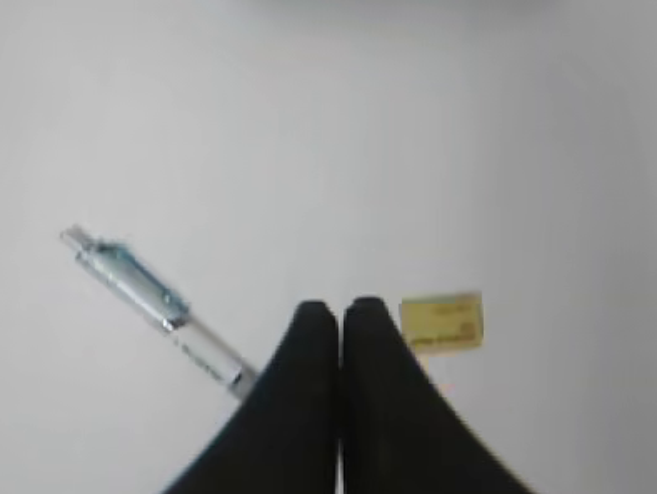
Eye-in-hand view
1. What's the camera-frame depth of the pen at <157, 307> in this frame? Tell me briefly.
Roughly 0.338 m from the viewpoint.
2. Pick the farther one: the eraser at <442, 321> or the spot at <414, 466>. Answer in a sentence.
The eraser at <442, 321> is further away.
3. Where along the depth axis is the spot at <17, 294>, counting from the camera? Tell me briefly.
0.343 m.
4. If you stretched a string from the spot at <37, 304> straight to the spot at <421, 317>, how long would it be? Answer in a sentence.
It's about 0.158 m.
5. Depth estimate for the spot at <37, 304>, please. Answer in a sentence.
I'd say 0.344 m.
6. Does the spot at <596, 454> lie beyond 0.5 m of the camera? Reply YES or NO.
NO.
